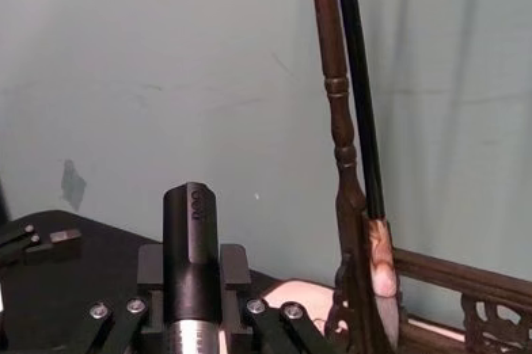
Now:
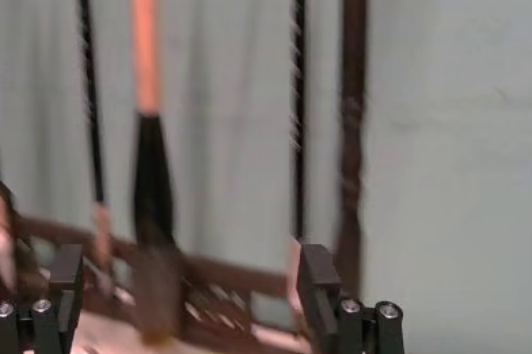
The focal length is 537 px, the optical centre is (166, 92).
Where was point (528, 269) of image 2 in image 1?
out of view
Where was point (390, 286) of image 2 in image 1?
out of view
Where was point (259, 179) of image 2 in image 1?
out of view
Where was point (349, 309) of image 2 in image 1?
on the gripper
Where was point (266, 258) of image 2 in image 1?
out of view
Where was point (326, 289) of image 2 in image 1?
on the gripper
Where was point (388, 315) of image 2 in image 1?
on the gripper
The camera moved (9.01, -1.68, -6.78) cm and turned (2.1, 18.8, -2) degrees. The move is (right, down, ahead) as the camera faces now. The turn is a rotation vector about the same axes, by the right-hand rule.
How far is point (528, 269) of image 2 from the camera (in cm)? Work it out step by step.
Same point in image 1: out of view, so can't triangulate
Depth by eye ≈ 33.0 cm
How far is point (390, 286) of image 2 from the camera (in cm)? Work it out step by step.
Same point in image 1: out of view, so can't triangulate
Depth by eye ≈ 37.4 cm
